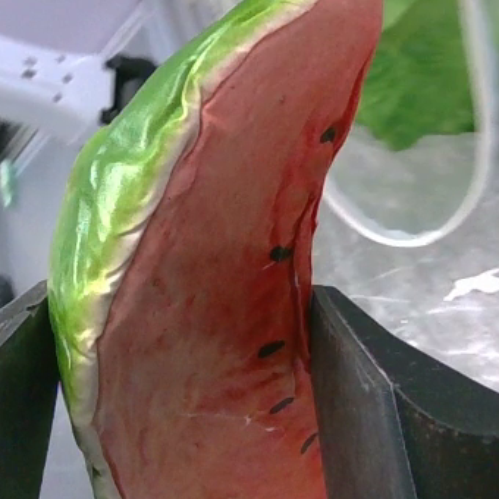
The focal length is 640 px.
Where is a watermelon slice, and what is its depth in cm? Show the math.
Location: (181, 282)
Edges: (54, 243), (310, 270)
Size in pixels = sqrt((310 - 54)^2 + (270 - 243)^2) = 257 px
Real size ≈ 5.0 cm
Distance from the camera = focal length * real size / size in pixels = 640 * 5.0 / 257 = 12.5 cm
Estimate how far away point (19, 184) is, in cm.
96.7
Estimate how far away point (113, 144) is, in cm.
11.2
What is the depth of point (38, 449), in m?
0.117
